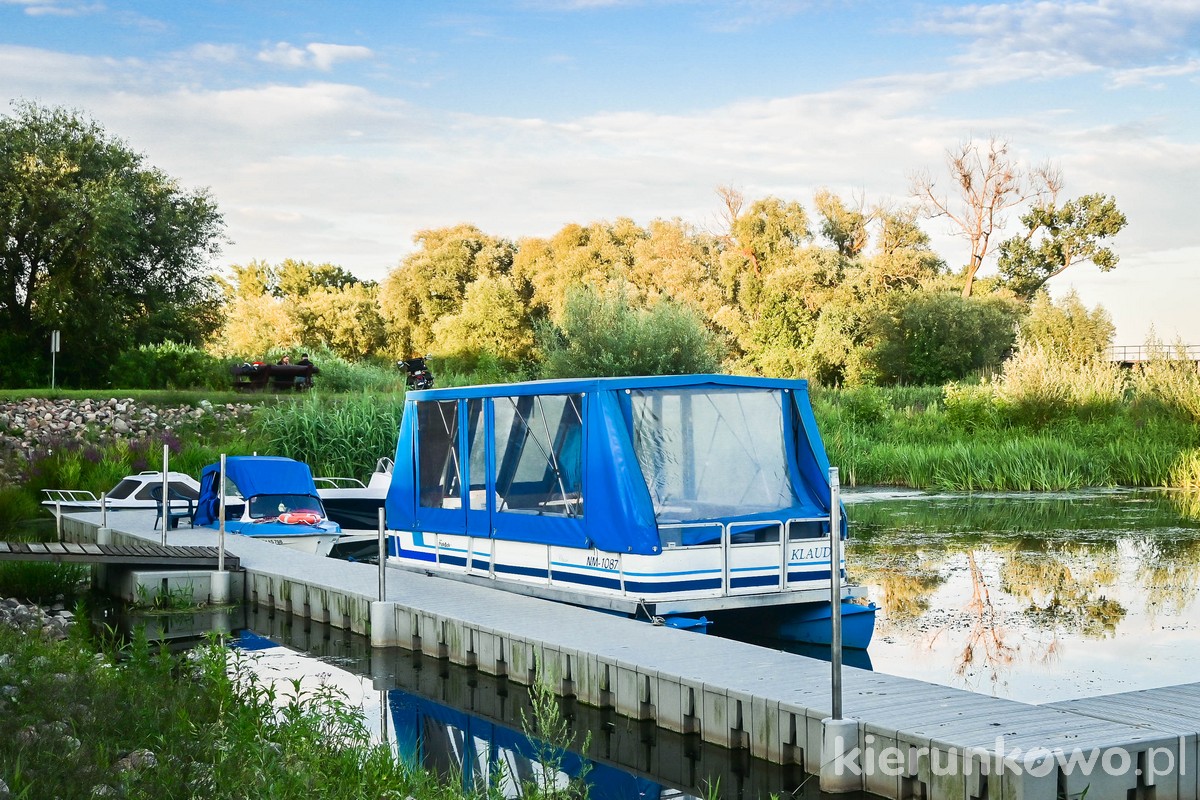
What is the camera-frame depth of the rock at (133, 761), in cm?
689.1
